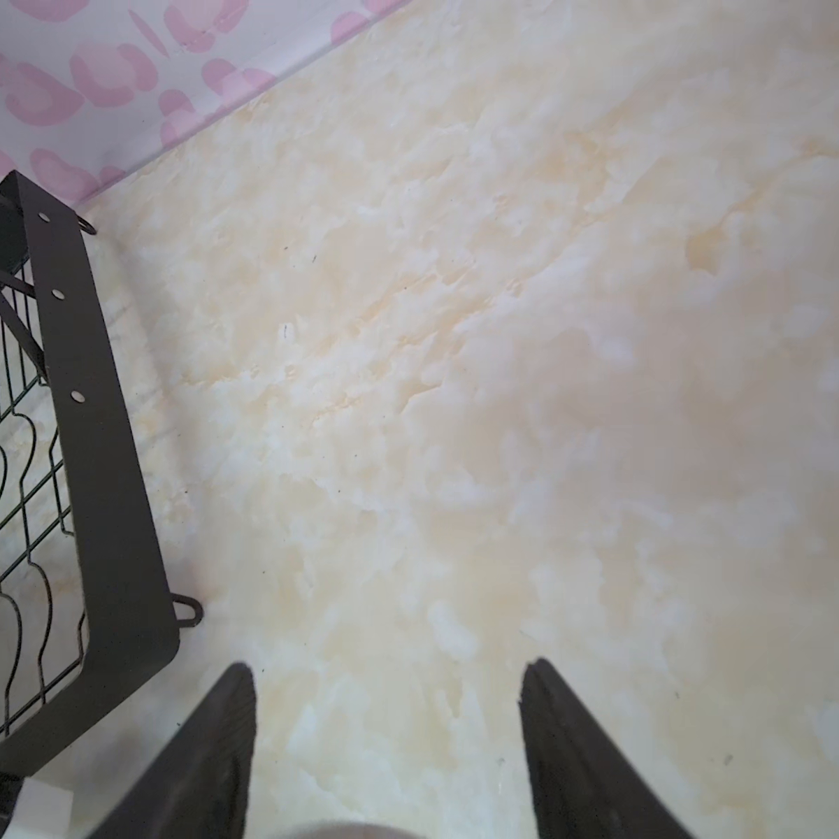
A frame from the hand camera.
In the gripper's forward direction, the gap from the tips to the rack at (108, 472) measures 6.4 in.
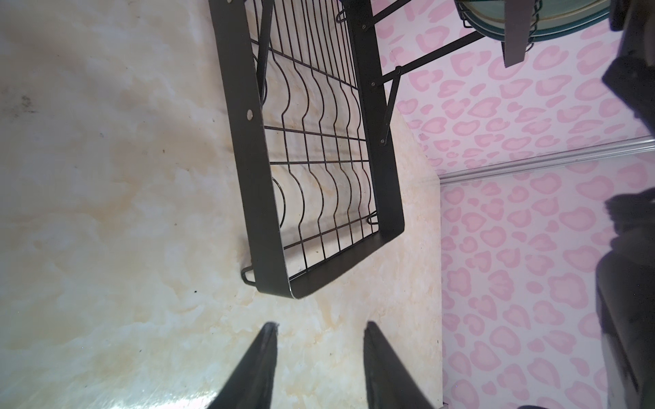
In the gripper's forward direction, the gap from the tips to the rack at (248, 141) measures 5.5 in.
